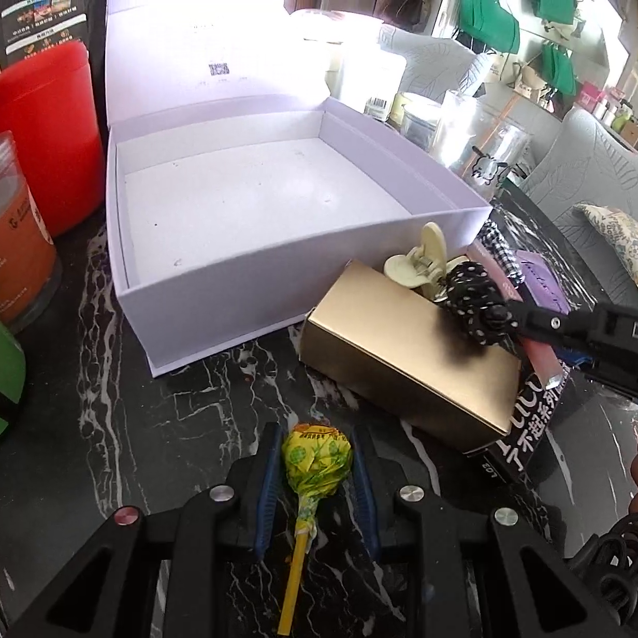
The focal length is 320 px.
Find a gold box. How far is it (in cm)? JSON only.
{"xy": [373, 335], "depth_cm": 12.8}
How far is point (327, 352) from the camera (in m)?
0.138
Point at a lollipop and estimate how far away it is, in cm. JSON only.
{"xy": [315, 452], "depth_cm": 10.4}
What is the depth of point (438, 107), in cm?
38.8
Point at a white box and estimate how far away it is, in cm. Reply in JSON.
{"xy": [241, 206], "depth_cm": 21.3}
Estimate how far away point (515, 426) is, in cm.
13.6
